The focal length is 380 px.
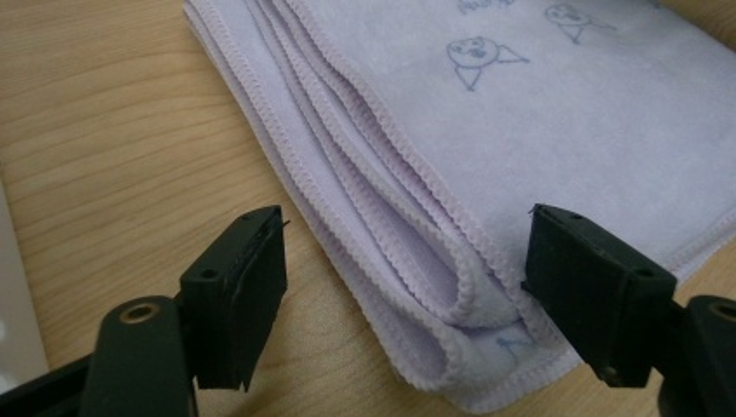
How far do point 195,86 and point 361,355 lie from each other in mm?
121

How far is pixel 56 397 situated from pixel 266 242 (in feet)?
0.14

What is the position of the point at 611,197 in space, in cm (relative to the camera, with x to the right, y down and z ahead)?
(7.5, -0.4, 11.5)

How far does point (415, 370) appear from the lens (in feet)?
0.31

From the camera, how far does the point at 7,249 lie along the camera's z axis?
0.359 feet

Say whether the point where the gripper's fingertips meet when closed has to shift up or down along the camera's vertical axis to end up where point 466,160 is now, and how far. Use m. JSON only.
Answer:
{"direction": "up", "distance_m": 0.022}

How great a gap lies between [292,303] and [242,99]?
0.242 feet

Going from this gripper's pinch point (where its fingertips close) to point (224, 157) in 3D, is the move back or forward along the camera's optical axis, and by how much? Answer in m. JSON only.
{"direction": "forward", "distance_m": 0.022}

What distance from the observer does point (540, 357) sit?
0.329ft

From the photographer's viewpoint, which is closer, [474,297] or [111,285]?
[474,297]

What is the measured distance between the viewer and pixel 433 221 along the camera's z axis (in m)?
0.10

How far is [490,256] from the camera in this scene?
8.8 centimetres

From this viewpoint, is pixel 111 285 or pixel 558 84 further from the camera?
pixel 558 84

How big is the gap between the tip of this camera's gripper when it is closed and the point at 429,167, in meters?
0.02

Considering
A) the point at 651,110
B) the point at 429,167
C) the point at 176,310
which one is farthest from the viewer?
the point at 651,110

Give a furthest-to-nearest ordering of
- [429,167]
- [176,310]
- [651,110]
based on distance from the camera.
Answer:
[651,110], [429,167], [176,310]

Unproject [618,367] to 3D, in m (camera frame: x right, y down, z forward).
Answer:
(0.046, 0.029, 0.068)

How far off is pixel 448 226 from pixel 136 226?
0.10 metres

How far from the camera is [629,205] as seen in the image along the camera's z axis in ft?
0.38

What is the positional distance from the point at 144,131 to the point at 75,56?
51 millimetres

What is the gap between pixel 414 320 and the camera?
0.09 m

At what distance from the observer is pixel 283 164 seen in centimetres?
12.5

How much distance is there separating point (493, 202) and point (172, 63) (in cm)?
13.9

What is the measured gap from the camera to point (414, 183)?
110 mm

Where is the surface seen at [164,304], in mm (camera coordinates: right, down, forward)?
(-35, 16, 64)

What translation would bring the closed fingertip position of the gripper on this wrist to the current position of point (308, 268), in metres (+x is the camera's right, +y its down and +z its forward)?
(-0.029, 0.011, 0.005)
